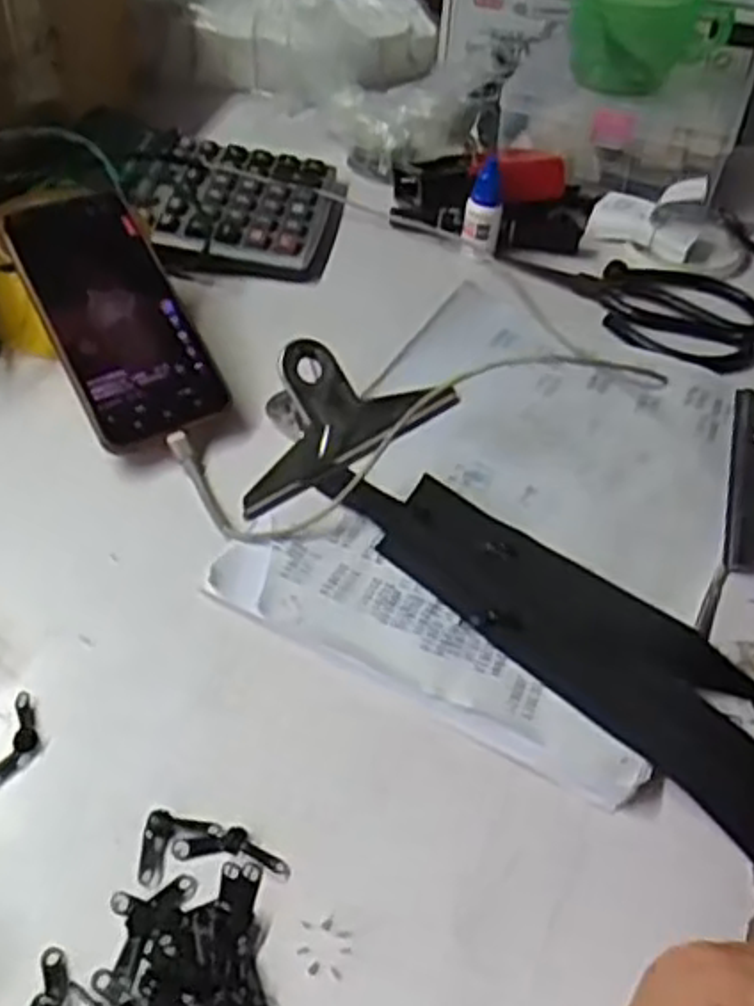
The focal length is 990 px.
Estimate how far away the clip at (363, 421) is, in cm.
53.8
